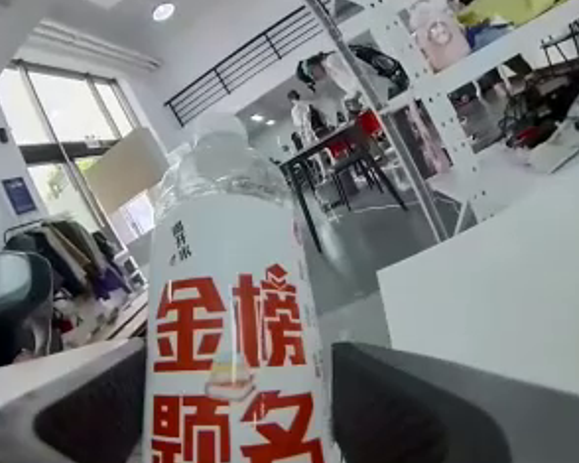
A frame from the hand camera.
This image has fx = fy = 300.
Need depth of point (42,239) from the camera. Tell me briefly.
Looks like 7 ft.
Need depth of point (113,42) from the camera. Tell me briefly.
Looks like 15 ft.
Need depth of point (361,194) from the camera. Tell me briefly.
Looks like 11 ft.
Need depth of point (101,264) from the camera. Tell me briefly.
Looks like 10 ft.
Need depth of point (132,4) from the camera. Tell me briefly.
Looks like 15 ft.
